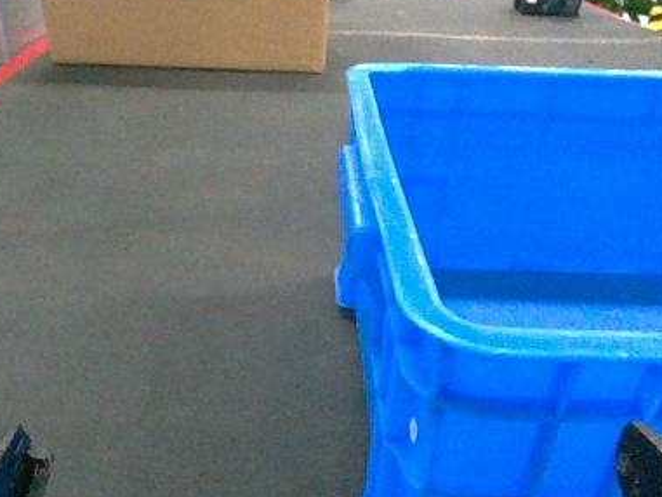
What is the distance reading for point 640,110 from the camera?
522 mm

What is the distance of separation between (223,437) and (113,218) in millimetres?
330

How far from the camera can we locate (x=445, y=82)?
503mm

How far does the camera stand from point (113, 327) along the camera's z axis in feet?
1.628

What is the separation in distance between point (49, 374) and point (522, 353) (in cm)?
33.7

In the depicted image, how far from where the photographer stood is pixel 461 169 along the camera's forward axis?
53.4 cm

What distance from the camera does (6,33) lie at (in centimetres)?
119.6

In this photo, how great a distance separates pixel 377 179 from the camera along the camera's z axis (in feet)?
1.081

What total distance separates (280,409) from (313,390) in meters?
0.028

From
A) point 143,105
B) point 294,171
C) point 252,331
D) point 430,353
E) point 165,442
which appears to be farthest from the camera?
point 143,105

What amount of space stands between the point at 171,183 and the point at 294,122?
24.9 centimetres

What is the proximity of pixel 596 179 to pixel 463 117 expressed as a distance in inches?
4.54

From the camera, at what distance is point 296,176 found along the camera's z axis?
30.81 inches

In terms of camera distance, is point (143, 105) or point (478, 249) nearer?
point (478, 249)

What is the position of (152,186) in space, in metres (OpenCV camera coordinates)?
(-0.189, -0.065, 0.735)

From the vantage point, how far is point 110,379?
444 mm

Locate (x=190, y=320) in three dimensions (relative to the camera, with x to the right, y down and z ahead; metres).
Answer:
(-0.104, 0.053, 0.512)

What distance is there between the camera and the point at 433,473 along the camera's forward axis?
259 mm

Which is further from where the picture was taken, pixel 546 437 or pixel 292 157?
pixel 292 157

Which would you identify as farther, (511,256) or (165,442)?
(511,256)

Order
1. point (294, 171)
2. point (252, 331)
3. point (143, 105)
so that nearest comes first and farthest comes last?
point (252, 331), point (294, 171), point (143, 105)

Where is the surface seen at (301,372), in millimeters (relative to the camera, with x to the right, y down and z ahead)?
(-20, 83, 463)

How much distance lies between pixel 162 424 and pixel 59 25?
923 mm
